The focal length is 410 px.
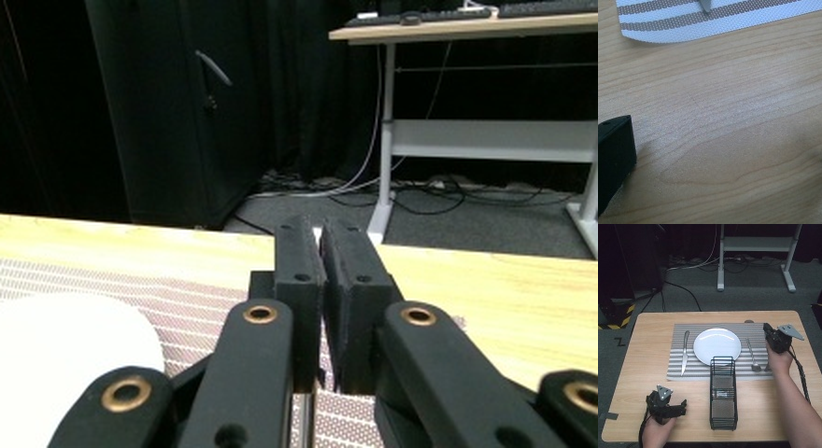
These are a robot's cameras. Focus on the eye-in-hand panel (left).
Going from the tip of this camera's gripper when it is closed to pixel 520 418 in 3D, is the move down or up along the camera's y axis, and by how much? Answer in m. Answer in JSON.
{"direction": "down", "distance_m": 0.017}

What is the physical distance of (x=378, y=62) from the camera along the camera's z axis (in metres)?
1.662

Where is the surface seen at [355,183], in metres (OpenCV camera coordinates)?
(0.262, -0.186, 1.900)

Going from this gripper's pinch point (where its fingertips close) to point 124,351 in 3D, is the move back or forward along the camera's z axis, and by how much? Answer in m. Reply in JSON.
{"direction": "forward", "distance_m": 0.127}

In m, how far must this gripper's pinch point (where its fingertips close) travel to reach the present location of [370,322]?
0.039

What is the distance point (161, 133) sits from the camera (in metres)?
1.409

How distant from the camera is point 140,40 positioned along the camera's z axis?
1.282 m

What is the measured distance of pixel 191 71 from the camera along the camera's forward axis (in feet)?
4.271

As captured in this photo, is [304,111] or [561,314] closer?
[561,314]

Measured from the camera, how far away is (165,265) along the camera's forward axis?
0.341 meters

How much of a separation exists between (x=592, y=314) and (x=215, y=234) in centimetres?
29.3

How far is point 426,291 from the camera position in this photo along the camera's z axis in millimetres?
288

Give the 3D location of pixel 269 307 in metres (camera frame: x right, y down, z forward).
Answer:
(-0.005, 0.015, 0.072)

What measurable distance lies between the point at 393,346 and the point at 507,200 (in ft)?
6.037

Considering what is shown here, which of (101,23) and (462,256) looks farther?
(101,23)

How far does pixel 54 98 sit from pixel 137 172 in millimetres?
331

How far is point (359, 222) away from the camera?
1618 mm

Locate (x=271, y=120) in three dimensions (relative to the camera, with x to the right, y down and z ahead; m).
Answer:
(-0.132, -0.498, 1.949)

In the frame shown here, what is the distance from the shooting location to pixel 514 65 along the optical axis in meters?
1.513

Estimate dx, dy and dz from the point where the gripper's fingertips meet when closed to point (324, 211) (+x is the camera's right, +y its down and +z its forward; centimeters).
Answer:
(10.1, -5.8, 161.7)

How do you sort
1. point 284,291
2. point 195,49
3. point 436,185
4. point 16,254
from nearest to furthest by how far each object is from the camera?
point 284,291 → point 16,254 → point 195,49 → point 436,185

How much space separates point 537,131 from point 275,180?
44.23 inches

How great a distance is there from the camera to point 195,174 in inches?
57.53

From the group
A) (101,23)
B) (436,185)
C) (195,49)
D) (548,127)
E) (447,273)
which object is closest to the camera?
(447,273)

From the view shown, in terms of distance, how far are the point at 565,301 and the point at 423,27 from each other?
1.034 meters

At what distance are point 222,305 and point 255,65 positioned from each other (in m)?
1.689

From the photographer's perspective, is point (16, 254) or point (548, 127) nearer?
point (16, 254)
